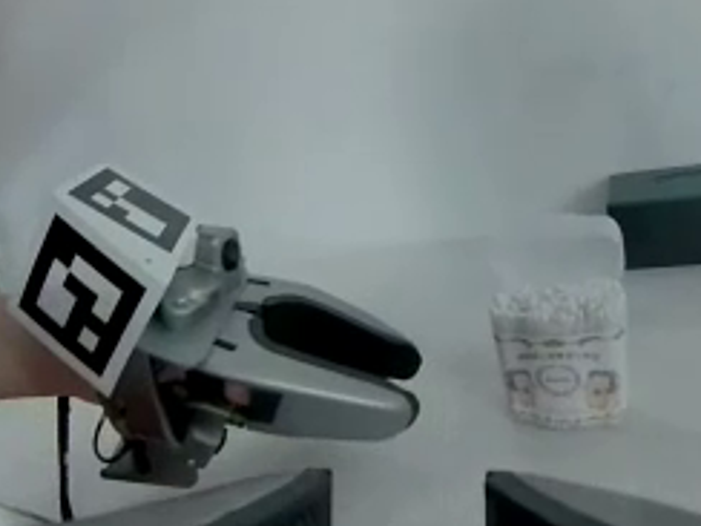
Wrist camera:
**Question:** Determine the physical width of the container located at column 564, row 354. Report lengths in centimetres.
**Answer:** Around 7 centimetres, I'd say.

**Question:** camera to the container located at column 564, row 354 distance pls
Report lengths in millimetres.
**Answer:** The depth is 207 millimetres.

